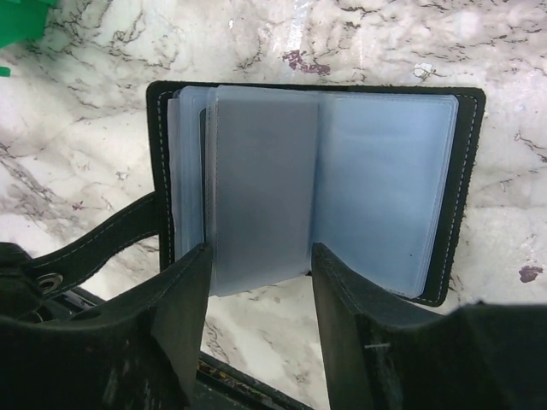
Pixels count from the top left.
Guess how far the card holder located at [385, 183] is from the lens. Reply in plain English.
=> The card holder located at [385, 183] is at a depth of 15.8cm.
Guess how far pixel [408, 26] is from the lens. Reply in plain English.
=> Pixel [408, 26] is at a depth of 14.5cm.
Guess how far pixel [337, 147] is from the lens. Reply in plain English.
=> Pixel [337, 147] is at a depth of 16.3cm.
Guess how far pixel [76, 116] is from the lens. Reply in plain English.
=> Pixel [76, 116] is at a depth of 23.3cm.
